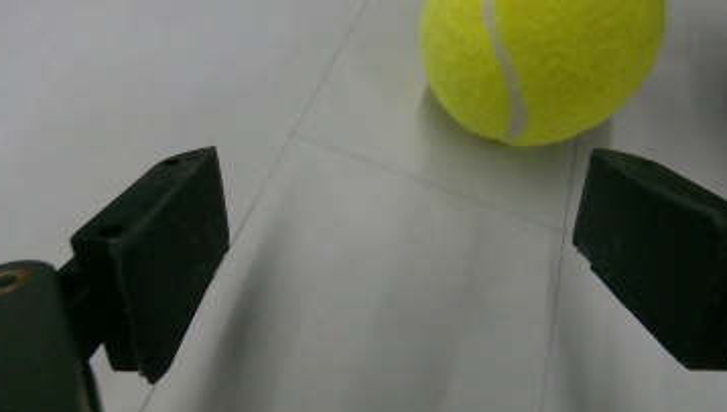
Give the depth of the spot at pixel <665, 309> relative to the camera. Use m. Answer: Roughly 0.076 metres
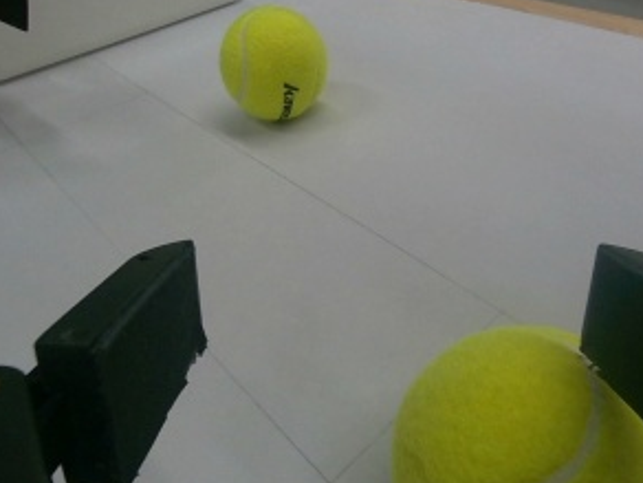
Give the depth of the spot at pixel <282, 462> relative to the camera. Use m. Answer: Roughly 0.156 metres
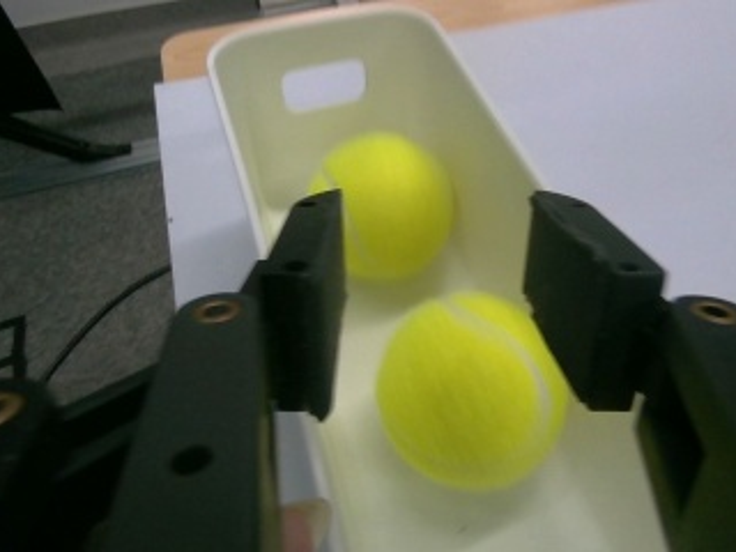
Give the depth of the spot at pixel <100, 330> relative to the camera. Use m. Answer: Roughly 1.012 metres
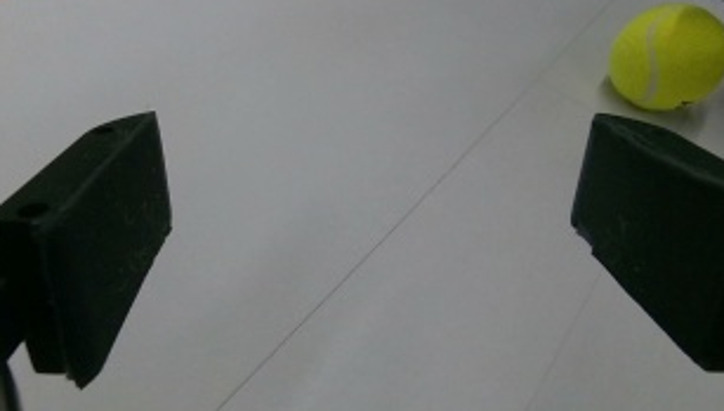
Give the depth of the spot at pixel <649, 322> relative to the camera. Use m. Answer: Roughly 0.250 metres
